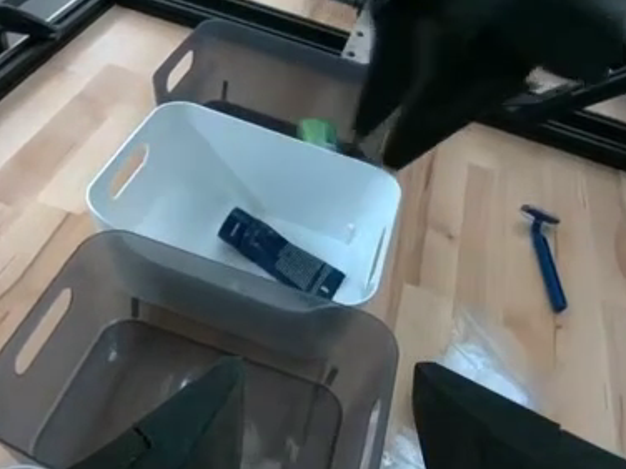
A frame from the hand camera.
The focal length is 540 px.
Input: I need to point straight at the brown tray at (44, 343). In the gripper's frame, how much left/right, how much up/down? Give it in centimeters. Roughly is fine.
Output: left by 14 and down by 8
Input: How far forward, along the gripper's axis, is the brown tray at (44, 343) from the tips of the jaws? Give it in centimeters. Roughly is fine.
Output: 18
